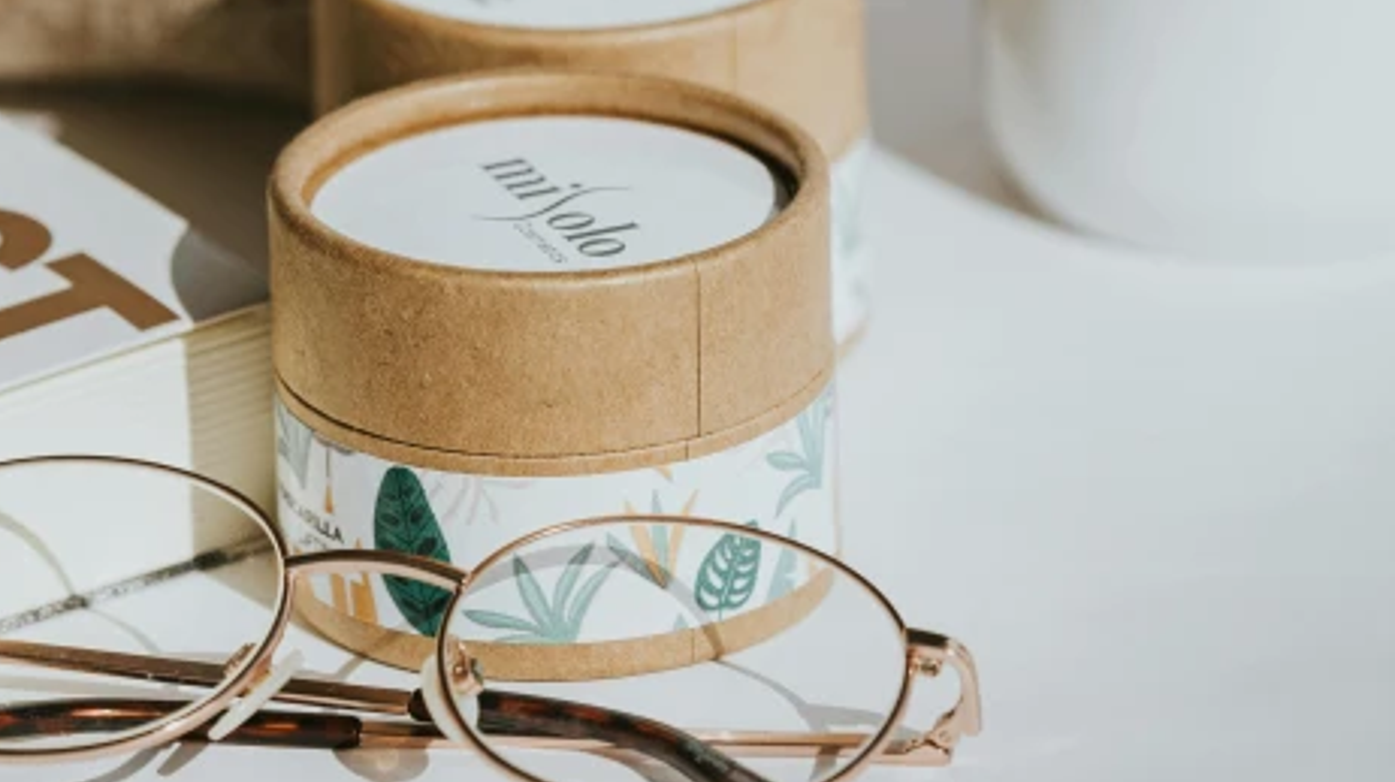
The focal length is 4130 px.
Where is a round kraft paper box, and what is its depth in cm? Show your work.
Pixel: (548, 336)
Endpoints: (282, 397), (825, 270)
Size in pixels = sqrt((825 - 282)**2 + (397 - 270)**2) = 558 px
Physical size ~ 6.3 cm
Depth = focal length * physical size / size in pixels = 4130 * 6.3 / 558 = 46.6 cm
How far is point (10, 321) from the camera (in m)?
0.498
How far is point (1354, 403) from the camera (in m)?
0.531
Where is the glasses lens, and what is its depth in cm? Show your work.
Pixel: (674, 665)
Endpoints: (463, 653), (904, 671)
Size in pixels = sqrt((904 - 463)**2 + (671 - 653)**2) = 441 px
Physical size ~ 5.0 cm
Depth = focal length * physical size / size in pixels = 4130 * 5.0 / 441 = 46.8 cm
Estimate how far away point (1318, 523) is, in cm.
50.5
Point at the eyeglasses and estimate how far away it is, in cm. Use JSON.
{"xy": [493, 647], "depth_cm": 47.3}
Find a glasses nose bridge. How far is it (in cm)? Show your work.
Pixel: (375, 566)
Endpoints: (288, 560), (463, 572)
Size in pixels = sqrt((463 - 288)**2 + (572 - 560)**2) = 175 px
Physical size ~ 2.0 cm
Depth = focal length * physical size / size in pixels = 4130 * 2.0 / 175 = 47.2 cm
